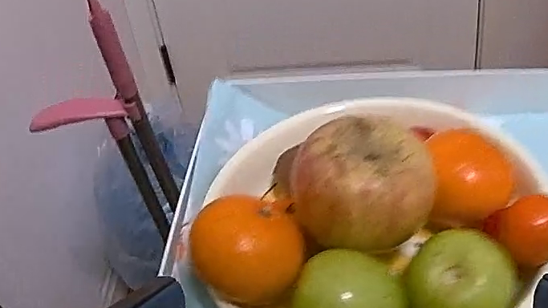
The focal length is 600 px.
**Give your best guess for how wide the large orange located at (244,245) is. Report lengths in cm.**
It's about 5.6 centimetres across.

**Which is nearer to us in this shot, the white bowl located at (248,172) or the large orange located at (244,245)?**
That would be the large orange.

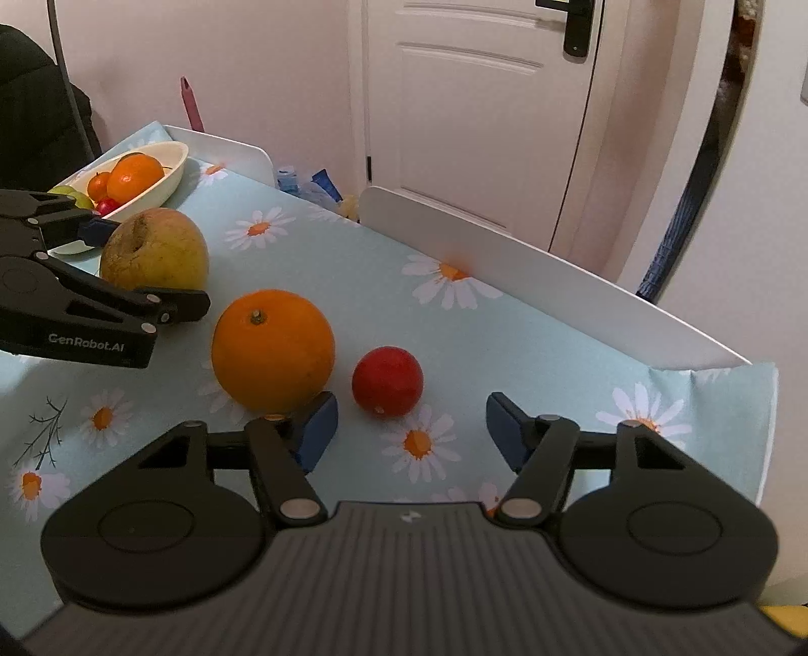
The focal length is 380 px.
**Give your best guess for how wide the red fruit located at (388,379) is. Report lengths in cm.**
It's about 3.1 centimetres across.

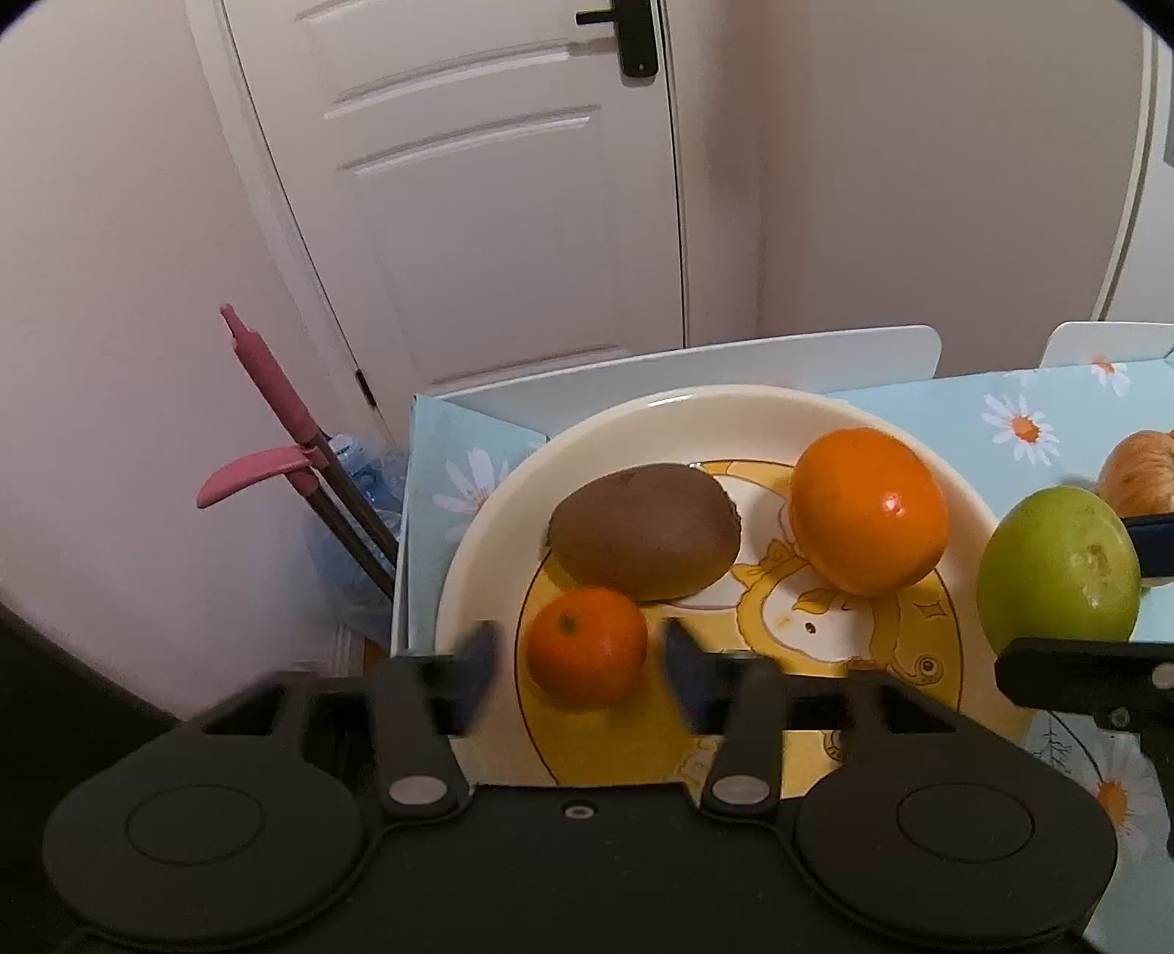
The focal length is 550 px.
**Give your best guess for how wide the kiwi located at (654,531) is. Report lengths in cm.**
It's about 6.4 centimetres across.

